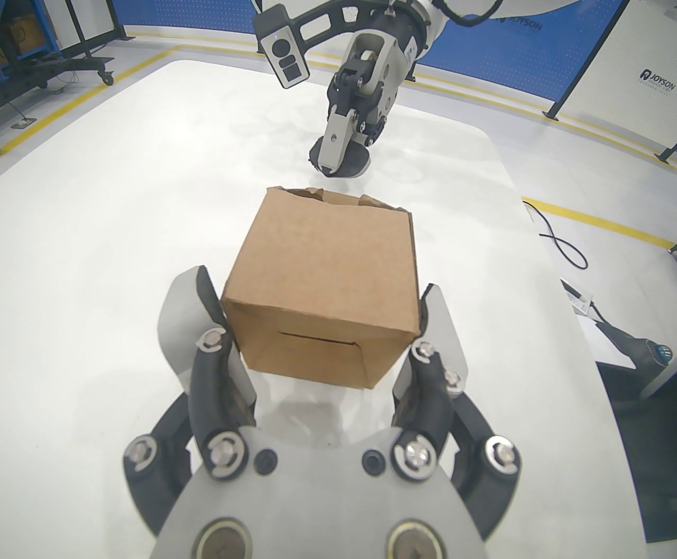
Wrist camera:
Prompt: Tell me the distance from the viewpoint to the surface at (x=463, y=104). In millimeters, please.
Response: 2224mm

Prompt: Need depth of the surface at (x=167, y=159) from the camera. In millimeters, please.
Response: 270mm

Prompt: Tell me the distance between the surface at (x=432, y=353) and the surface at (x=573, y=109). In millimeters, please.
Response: 3864mm

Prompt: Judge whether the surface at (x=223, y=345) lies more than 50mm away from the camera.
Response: Yes

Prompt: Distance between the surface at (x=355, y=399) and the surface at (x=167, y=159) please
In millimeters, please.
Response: 304mm

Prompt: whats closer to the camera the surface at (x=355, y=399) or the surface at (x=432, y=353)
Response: The surface at (x=432, y=353)

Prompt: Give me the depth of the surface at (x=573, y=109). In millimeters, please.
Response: 2355mm

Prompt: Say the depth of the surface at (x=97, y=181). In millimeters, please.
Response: 236mm

